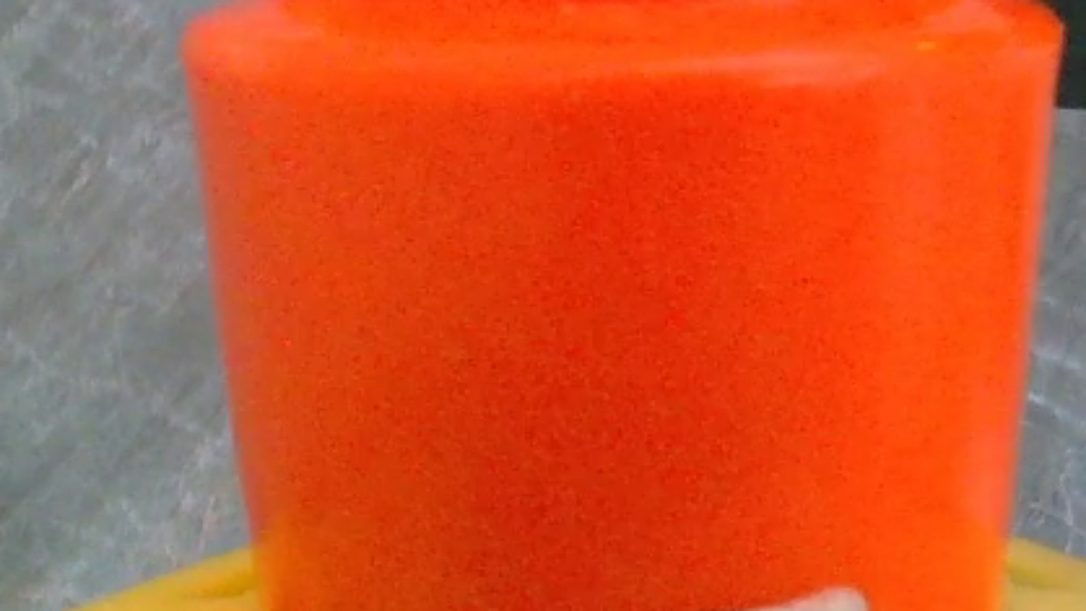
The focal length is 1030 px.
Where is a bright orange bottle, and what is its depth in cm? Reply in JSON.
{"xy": [619, 230], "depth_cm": 4.6}
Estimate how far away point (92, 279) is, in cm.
22.0
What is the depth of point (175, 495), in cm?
20.6
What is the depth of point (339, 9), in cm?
5.1
